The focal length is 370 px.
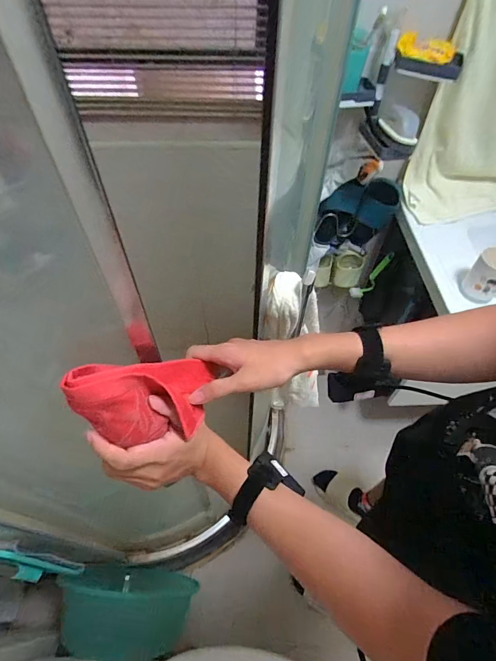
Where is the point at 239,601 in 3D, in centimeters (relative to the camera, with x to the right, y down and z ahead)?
(-2.4, 76.3, 103.7)

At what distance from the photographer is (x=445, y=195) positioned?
3.287 ft

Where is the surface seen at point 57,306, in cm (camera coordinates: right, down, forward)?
(-58.0, -7.3, 112.0)

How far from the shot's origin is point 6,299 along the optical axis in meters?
1.017

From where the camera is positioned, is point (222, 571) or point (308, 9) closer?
point (308, 9)

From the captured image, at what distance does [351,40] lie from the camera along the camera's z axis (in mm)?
744

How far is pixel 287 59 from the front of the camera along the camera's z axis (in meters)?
0.774

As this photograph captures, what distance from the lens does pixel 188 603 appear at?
1012 mm

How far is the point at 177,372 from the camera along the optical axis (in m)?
0.393

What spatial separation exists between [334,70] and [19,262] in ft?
3.091

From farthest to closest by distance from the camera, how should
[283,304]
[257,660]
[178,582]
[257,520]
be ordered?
[178,582] → [257,660] → [283,304] → [257,520]

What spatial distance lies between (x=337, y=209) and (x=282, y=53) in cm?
39.8

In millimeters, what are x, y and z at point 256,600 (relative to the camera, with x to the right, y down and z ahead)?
(24, 766, 1043)

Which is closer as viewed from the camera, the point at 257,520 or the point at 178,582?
the point at 257,520

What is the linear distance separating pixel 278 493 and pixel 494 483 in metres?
0.198

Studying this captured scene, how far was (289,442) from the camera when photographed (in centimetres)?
145.9

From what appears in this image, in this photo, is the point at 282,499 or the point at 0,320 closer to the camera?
the point at 282,499

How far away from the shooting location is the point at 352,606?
12.65 inches

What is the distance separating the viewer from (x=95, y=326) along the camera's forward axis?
119.4 cm

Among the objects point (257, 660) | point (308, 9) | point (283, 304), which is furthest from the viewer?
point (257, 660)

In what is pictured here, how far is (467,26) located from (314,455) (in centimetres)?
129.5

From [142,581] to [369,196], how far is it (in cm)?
124.6

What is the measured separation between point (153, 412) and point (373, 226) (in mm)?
931
